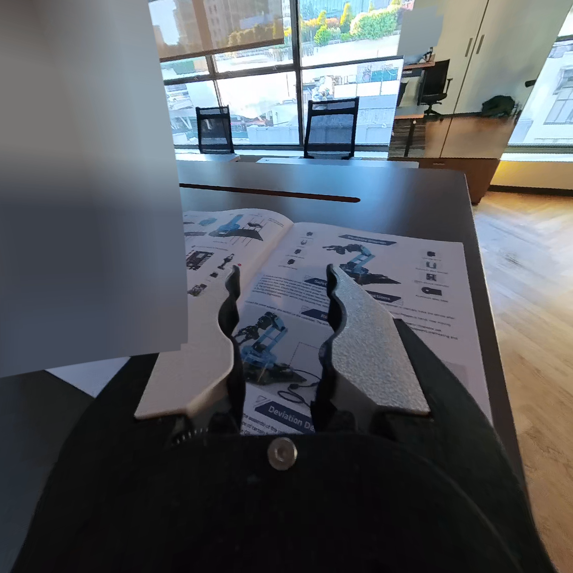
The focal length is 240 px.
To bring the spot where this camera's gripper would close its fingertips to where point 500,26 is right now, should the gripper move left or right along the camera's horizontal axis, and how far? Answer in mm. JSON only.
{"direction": "right", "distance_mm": 1508}

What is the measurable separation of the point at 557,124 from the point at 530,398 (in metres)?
2.852

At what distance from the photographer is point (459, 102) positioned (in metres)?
2.021

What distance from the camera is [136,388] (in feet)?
0.221

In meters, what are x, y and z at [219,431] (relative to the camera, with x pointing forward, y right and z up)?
(0.057, -0.016, -0.035)

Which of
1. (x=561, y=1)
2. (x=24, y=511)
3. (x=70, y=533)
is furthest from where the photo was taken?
(x=561, y=1)

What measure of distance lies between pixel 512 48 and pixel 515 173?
1138mm

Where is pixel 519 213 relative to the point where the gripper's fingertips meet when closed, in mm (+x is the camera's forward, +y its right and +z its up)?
(2101, 2185, 668)

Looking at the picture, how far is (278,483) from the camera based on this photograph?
46 mm

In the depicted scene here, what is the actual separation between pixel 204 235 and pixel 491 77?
2766 mm

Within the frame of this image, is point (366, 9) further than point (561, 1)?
Yes

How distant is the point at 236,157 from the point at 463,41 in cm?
194.4

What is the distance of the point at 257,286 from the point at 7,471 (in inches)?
8.34

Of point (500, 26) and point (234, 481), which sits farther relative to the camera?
point (500, 26)

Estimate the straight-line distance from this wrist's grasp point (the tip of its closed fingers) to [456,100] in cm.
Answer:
282.3

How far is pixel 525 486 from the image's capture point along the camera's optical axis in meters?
0.124

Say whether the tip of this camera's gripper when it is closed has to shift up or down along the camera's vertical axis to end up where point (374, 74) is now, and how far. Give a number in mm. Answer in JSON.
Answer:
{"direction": "up", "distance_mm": 2296}

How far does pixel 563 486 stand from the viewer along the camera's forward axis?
0.869 meters

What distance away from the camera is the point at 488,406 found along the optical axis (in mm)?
153

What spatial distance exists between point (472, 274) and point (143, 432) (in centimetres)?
29.1

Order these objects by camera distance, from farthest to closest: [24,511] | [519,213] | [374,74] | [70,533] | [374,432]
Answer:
[374,74] → [519,213] → [24,511] → [374,432] → [70,533]

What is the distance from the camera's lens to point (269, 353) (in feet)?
0.634

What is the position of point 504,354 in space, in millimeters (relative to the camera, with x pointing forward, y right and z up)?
(1250, 1135, -353)

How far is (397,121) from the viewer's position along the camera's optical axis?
2326 mm

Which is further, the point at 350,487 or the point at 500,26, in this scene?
the point at 500,26

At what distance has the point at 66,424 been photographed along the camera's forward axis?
16.8 centimetres

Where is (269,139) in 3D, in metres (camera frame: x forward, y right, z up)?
(3.530, -0.256, 2.159)
